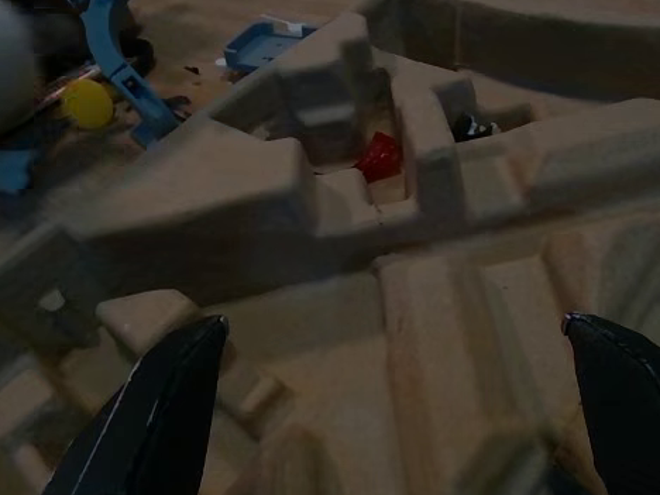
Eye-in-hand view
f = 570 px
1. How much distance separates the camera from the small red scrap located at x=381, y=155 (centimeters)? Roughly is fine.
The depth is 24 centimeters.
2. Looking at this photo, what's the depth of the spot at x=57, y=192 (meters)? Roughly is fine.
The camera is 0.30 meters from the spot at x=57, y=192.
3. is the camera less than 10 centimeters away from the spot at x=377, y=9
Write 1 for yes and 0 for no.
0
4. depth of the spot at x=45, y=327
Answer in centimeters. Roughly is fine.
Maybe 21 centimeters.
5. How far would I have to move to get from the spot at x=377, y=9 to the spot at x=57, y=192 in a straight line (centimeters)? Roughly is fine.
roughly 19 centimeters
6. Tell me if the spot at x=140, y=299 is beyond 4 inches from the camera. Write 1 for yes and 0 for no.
1
